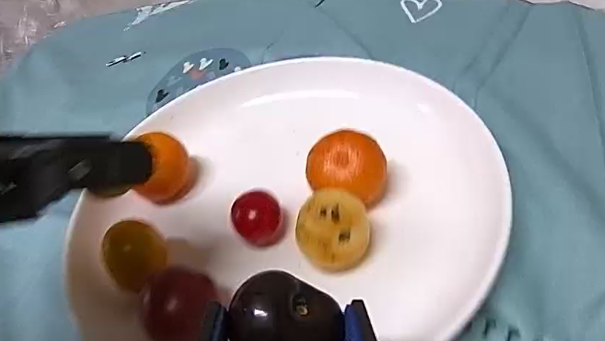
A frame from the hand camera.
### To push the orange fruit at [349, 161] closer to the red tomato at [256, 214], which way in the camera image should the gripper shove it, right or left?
left

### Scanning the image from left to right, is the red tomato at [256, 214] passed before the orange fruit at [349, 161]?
yes

